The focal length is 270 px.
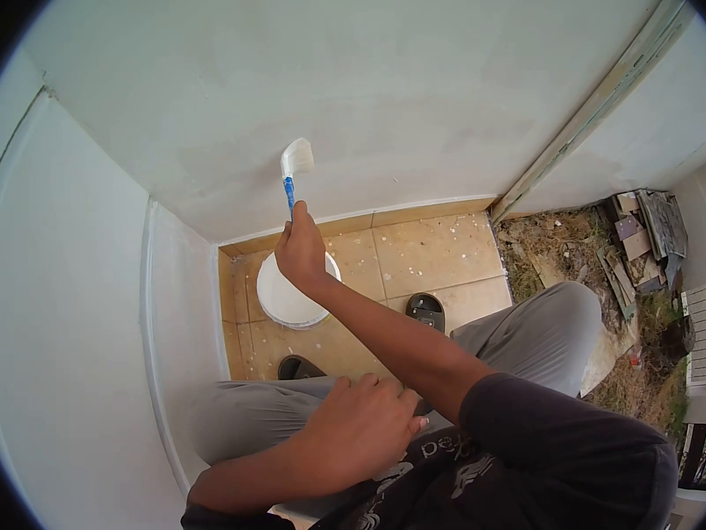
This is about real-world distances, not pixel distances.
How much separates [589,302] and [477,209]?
53.6 centimetres

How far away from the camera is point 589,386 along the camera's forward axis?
0.691 m

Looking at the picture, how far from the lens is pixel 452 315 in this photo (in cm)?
73.7

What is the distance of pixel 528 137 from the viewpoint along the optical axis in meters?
0.460

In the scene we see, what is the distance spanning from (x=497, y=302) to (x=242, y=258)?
0.791 m

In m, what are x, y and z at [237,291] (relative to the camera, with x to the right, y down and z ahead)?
(-0.347, 0.078, 0.760)

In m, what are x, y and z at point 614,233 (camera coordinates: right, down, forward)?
(1.386, -0.183, 0.933)

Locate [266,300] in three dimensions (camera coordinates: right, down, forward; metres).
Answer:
(-0.201, 0.081, 0.611)

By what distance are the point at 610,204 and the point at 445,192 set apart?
1.279m

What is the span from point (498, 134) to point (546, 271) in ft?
2.328

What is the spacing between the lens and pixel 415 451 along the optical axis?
0.956ft

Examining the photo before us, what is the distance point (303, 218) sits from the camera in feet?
1.302

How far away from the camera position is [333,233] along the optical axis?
78.1cm

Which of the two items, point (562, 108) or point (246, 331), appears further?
point (246, 331)

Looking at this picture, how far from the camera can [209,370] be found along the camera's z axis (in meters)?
0.540

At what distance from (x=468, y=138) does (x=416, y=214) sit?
33.4 cm

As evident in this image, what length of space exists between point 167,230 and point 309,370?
47.9 centimetres

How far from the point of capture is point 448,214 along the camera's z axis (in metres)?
0.806

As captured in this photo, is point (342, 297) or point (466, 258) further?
point (466, 258)

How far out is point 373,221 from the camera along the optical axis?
79.3 cm
